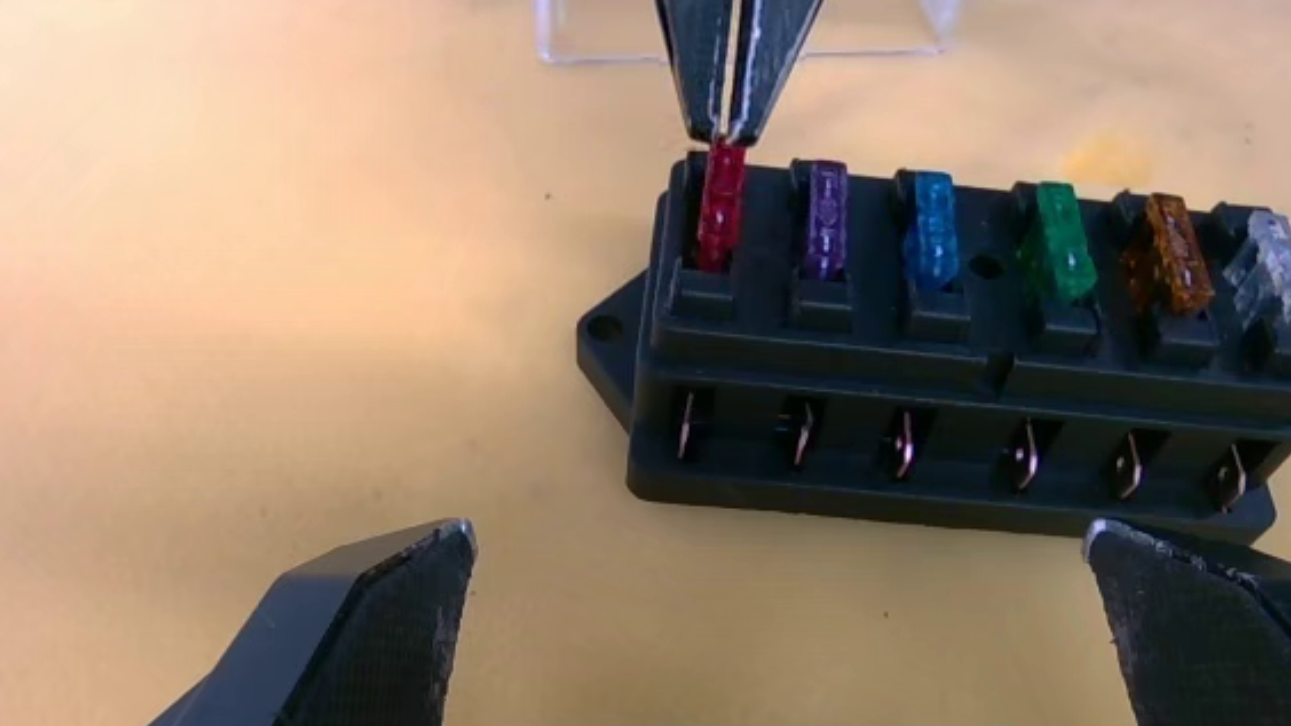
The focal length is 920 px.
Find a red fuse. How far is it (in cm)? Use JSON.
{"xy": [719, 204], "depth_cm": 13.1}
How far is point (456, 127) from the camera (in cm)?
19.1
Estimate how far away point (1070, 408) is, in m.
0.134
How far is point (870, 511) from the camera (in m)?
0.145
